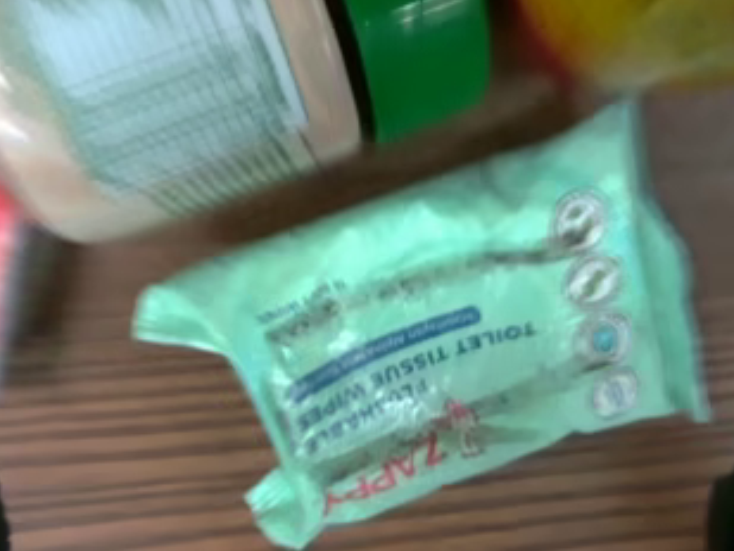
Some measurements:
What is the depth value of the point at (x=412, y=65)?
Approx. 128 millimetres
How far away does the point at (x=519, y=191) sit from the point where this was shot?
Approx. 173 millimetres
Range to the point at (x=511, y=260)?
Approx. 174 millimetres
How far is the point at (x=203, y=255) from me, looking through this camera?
Approx. 192 millimetres
